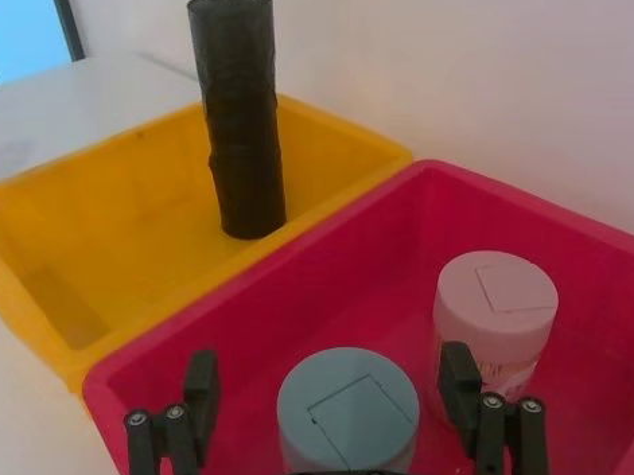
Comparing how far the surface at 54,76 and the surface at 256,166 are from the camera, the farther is the surface at 54,76.
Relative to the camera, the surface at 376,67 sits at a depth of 42.4 centimetres.
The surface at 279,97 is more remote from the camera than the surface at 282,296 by 13.9 centimetres.
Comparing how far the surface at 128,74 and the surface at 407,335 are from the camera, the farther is the surface at 128,74.
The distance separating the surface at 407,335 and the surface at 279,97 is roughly 21.3 centimetres.
